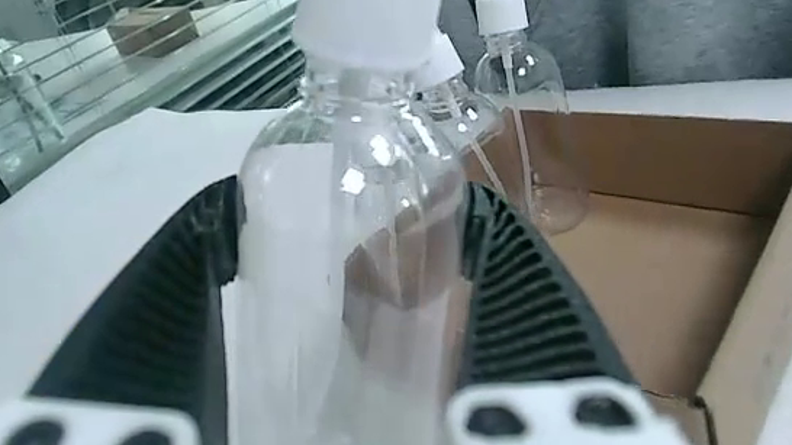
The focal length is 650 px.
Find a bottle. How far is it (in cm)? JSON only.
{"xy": [518, 76], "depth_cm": 31.6}
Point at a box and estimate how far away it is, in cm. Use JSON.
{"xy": [696, 250], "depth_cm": 32.0}
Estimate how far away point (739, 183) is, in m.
0.310
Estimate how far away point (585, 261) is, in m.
0.339
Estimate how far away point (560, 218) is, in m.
0.354
